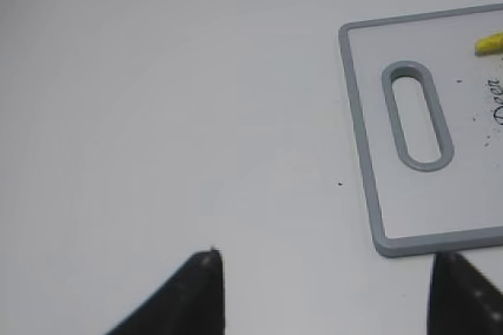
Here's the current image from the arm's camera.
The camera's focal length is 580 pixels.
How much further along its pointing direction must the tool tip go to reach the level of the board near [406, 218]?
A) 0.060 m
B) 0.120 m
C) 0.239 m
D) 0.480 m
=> C
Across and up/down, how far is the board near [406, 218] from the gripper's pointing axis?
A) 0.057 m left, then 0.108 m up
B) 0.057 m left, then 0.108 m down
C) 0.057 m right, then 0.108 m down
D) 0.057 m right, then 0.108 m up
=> C
